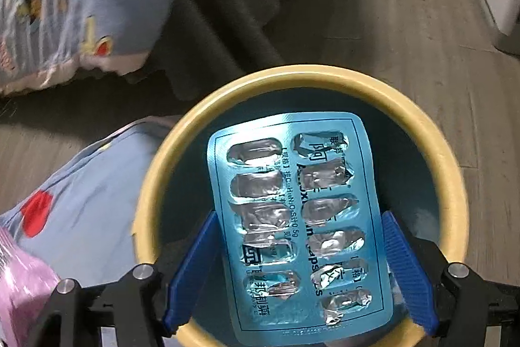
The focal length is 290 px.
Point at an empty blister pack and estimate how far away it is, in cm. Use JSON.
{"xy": [298, 235], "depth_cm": 10.5}
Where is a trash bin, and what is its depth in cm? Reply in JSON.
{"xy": [457, 184], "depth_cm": 17.8}
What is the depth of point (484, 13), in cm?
58.7
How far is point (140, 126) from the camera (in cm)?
29.9
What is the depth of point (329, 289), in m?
0.100
